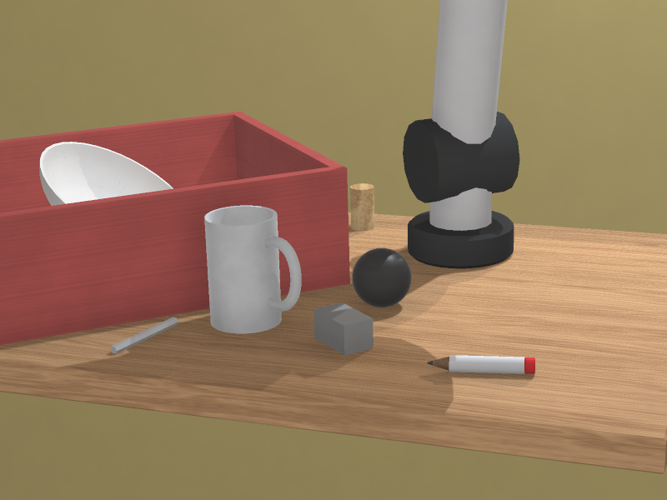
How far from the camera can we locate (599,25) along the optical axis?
1.767 metres

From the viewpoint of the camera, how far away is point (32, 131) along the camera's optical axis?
6.858ft

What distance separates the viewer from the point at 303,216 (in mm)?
1365

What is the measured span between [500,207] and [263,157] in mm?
455

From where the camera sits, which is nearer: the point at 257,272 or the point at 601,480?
the point at 257,272

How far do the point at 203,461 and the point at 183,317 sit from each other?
0.882 metres

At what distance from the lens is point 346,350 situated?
4.024 ft

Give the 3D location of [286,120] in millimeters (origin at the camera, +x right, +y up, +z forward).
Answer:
(-65, 180, 1948)

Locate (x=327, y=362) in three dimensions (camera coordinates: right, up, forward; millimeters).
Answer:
(-5, -98, 1213)

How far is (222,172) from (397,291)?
390 millimetres

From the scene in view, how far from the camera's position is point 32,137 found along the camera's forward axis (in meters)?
1.533

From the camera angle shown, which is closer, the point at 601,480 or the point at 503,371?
the point at 503,371

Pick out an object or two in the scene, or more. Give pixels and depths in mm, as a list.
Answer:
- marker (486, 364): 1174 mm
- ball (381, 277): 1307 mm

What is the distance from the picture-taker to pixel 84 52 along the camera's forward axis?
79.57 inches

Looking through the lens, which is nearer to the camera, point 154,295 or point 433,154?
point 154,295

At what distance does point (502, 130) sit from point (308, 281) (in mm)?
254

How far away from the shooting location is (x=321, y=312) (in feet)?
4.108

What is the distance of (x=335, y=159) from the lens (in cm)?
194.2
